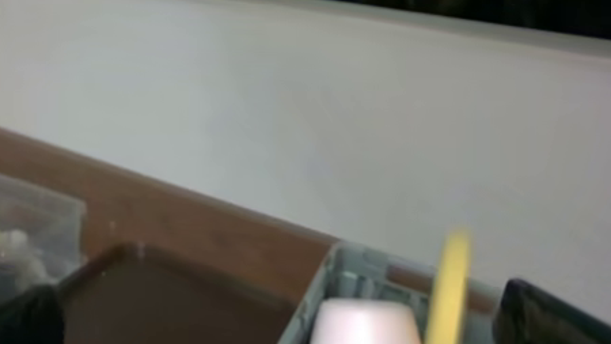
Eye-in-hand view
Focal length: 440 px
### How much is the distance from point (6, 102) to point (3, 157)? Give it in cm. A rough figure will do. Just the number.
17

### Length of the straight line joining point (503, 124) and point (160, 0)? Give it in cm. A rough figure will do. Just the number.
58

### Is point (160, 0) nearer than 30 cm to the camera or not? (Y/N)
N

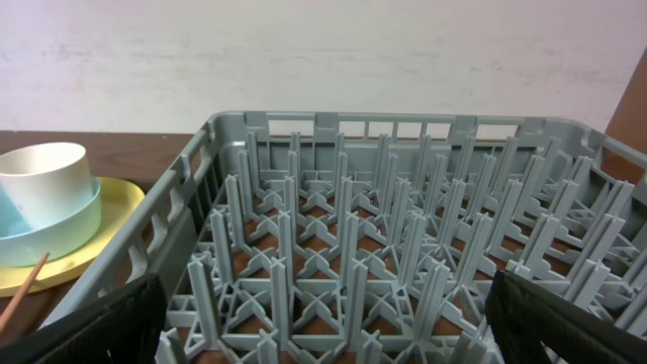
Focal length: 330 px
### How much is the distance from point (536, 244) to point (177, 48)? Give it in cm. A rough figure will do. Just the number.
56

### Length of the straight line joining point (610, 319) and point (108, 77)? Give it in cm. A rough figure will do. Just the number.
73

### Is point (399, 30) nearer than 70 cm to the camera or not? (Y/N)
Y

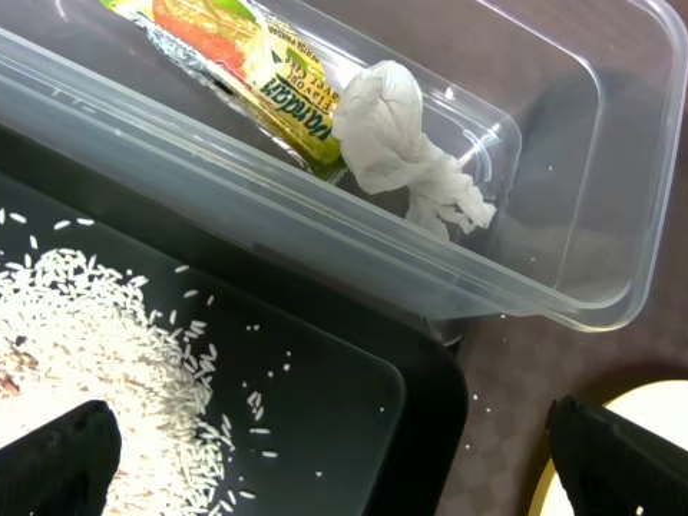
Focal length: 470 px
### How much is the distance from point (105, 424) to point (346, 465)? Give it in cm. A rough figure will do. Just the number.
14

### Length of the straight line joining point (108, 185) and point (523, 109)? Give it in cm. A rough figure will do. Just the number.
21

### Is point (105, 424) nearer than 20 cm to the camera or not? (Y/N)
Y

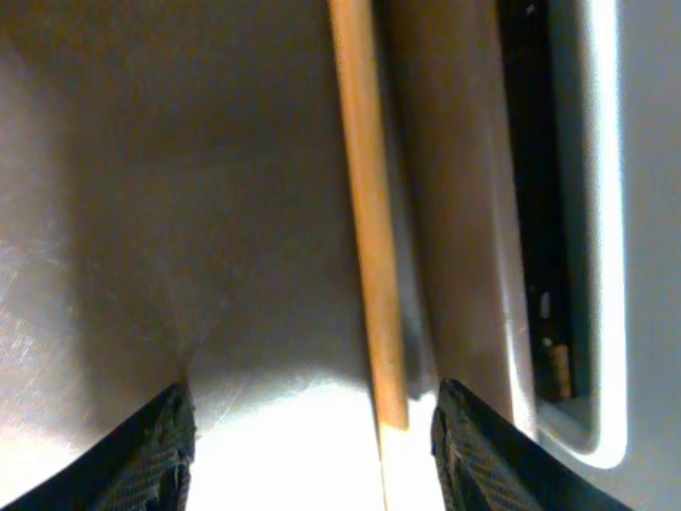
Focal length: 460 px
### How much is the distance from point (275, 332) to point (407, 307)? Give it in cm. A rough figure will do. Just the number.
3

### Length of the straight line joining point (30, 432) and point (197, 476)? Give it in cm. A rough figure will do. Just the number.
4

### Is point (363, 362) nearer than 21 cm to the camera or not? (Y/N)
Y

